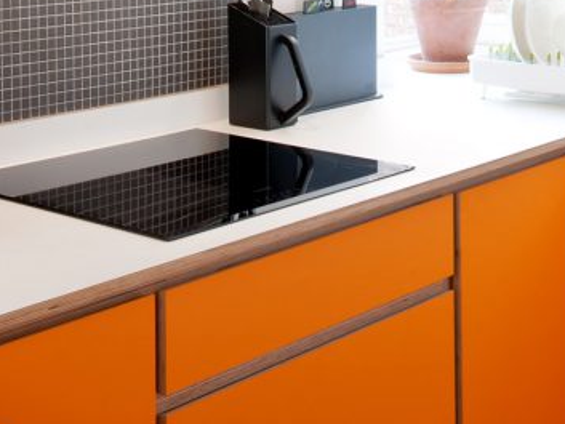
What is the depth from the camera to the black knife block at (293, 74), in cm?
260.5
